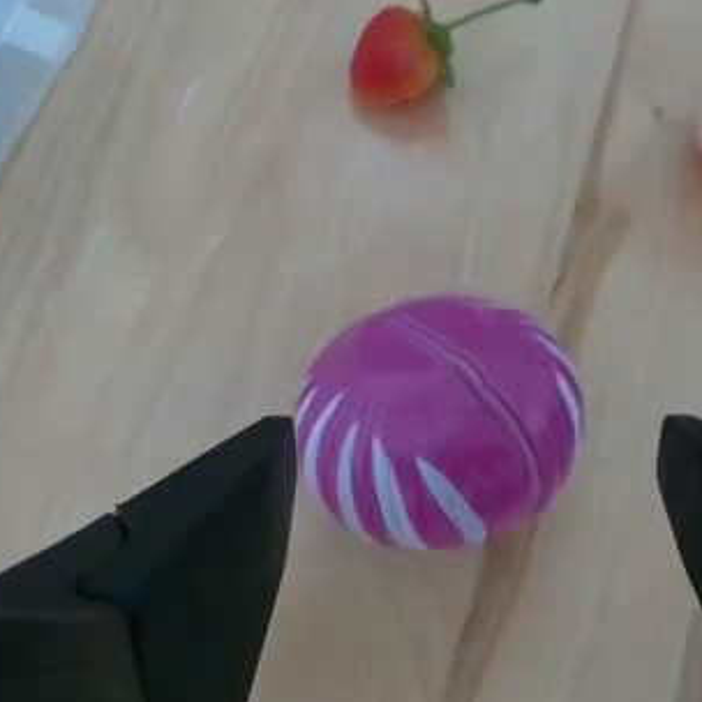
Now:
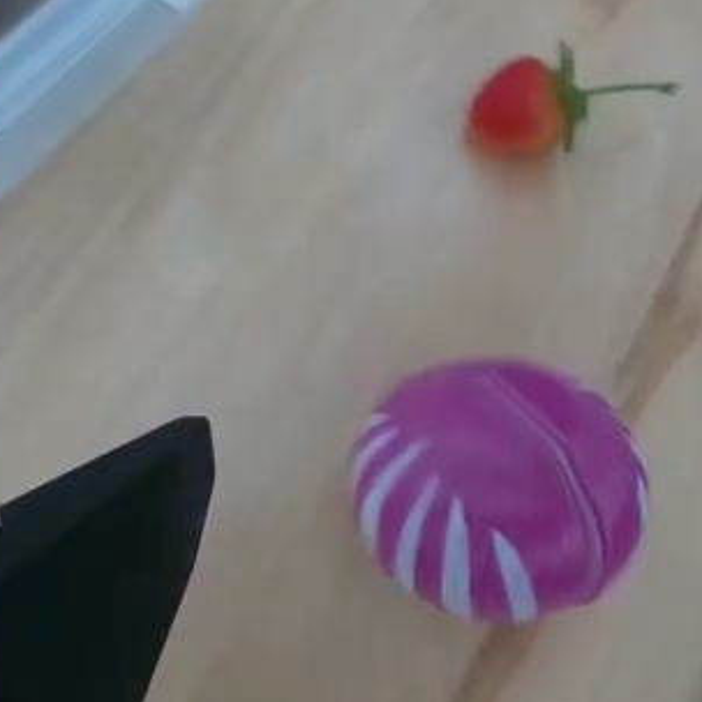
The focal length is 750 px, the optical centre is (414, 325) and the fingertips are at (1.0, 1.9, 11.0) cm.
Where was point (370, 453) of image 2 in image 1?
[301, 415]
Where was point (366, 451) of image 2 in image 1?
[299, 414]
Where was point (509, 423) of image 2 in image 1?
[420, 356]
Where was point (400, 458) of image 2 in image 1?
[324, 413]
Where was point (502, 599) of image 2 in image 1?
[449, 525]
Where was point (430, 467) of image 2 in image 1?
[350, 415]
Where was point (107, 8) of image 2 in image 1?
out of view
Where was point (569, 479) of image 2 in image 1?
[485, 395]
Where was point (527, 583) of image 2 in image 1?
[465, 504]
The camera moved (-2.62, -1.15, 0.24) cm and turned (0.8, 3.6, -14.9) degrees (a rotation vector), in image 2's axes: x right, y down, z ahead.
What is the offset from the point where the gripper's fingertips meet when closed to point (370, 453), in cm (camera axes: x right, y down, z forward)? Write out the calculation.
Same point in image 1: (301, 415)
Lens distortion: small
Without the rotation = (301, 415) rotated by (-0.8, -3.6, 14.9) degrees = (232, 388)
Parallax in x = 232 − 370 = -138 px
Pixels from centre = 232 − 414 = -182 px
Depth = (focal length × move right − pixels from centre × move ahead) / parallax = (750 × (-2.62) − (-182) × 0.24) / (-138) = (-1965 − (-43.68)) / (-138) = -1921.32 / (-138) = 13.9 cm
Right of the camera = (x − centre x) × depth / focal length = (370 − 414) × 13.9 / 750 = -0.8 cm
Down from the camera = (y − centre y) × depth / focal length = (453 − 325) × 13.9 / 750 = 2.4 cm
From the fingertips = (right, down, depth) − fingertips = (-0.8, 2.4, 13.9) − (1.0, 1.9, 11.0) = (-1.8, 0.5, 2.9) cm
Would closing now pinch that exact spot? no
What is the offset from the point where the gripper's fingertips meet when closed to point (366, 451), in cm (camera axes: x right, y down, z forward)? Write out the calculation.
Same point in image 1: (299, 414)
Lens distortion: small
Without the rotation = (299, 414) rotated by (-0.8, -3.6, 14.9) degrees = (230, 387)
Parallax in x = 230 − 366 = -136 px
Pixels from centre = 230 − 414 = -184 px
Depth = (focal length × move right − pixels from centre × move ahead) / parallax = (750 × (-2.62) − (-184) × 0.24) / (-136) = (-1965 − (-44.16)) / (-136) = -1920.84 / (-136) = 14.1 cm
Right of the camera = (x − centre x) × depth / focal length = (366 − 414) × 14.1 / 750 = -0.9 cm
Down from the camera = (y − centre y) × depth / focal length = (451 − 325) × 14.1 / 750 = 2.4 cm
From the fingertips = (right, down, depth) − fingertips = (-0.9, 2.4, 14.1) − (1.0, 1.9, 11.0) = (-1.9, 0.5, 3.1) cm
Would closing now pinch that exact spot? no
